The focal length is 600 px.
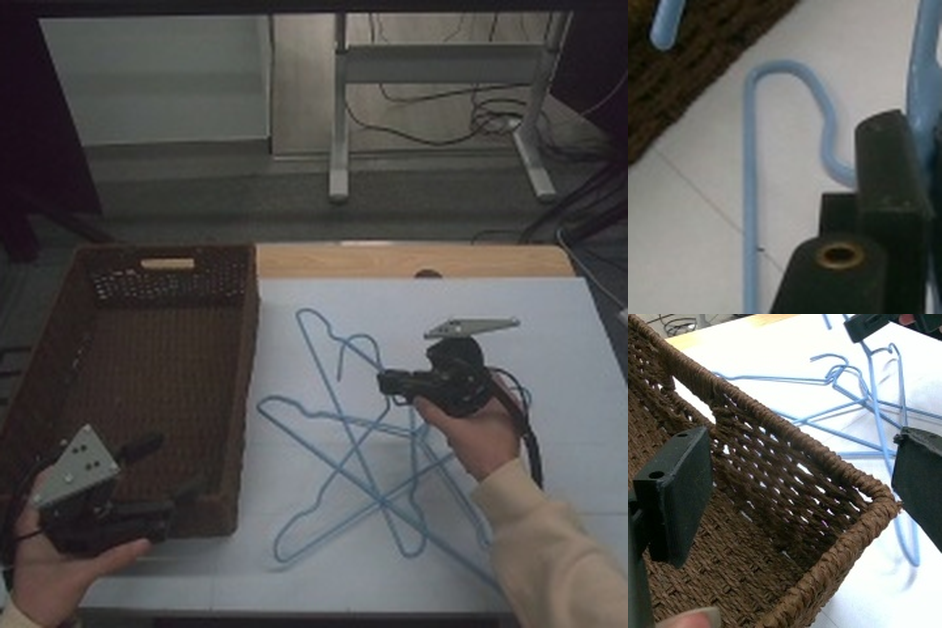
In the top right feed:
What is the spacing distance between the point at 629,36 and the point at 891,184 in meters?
0.199

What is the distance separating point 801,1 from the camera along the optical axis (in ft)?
0.985

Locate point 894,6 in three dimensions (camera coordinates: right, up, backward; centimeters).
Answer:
(5.2, 7.1, -27.3)

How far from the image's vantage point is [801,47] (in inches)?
11.15

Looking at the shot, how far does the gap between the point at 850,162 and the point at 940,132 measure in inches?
5.55

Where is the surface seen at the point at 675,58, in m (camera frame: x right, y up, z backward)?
(-0.048, 0.045, -0.274)

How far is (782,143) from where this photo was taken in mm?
258

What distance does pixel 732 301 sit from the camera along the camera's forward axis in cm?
22.9

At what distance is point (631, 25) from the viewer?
25.1 cm

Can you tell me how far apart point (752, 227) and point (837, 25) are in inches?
4.18

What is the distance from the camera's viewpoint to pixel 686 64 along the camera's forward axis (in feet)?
0.914

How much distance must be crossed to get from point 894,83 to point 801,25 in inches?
2.56

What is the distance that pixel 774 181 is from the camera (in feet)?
0.818

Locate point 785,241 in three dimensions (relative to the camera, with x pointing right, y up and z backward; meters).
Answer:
(0.001, -0.032, -0.233)

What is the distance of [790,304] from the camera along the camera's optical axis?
64mm

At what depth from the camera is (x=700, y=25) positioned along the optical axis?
0.897 ft

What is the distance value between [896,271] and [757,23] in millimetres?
231
